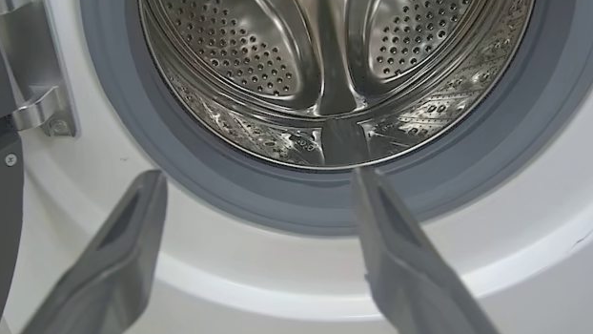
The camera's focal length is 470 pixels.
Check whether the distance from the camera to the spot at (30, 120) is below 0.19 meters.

no

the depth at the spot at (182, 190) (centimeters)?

37.8 centimeters, roughly.

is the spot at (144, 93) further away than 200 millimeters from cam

yes

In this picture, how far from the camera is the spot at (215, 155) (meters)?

Depth: 0.405 meters.

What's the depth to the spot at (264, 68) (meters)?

That's 0.730 meters.

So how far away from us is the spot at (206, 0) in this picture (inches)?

About 26.7 inches from the camera.

